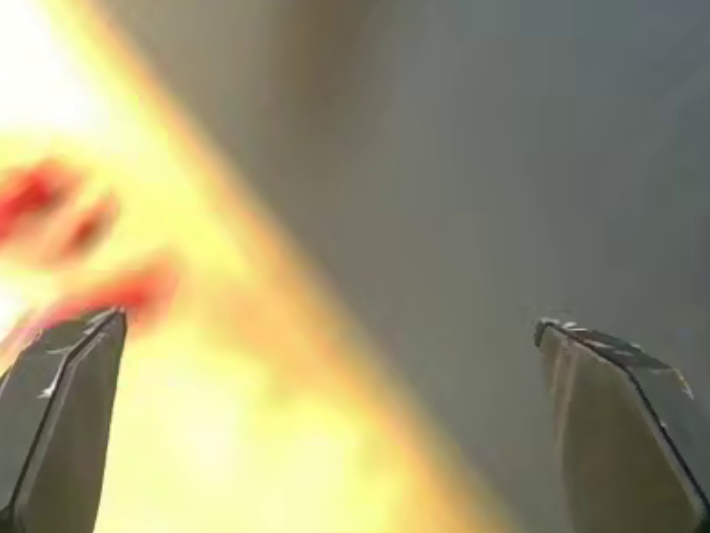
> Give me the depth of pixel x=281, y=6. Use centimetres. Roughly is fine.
Close to 35 cm.
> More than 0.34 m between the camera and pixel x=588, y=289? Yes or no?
No
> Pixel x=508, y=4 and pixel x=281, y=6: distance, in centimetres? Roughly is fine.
It comes to 13 cm.
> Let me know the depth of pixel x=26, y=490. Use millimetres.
76 mm, roughly.
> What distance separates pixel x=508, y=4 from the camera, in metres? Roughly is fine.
Somewhere near 0.26 m.
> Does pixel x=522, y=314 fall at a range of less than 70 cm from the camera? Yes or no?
Yes
